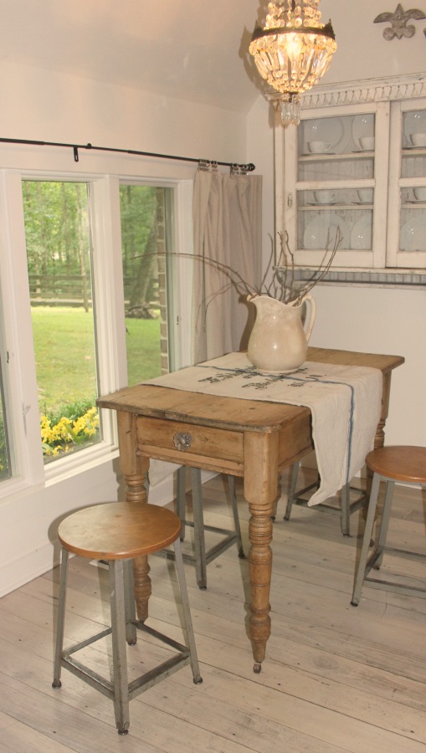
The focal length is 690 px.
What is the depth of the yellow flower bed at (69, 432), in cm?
337.3
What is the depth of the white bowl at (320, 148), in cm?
378.5
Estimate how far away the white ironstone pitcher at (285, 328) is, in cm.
271.1
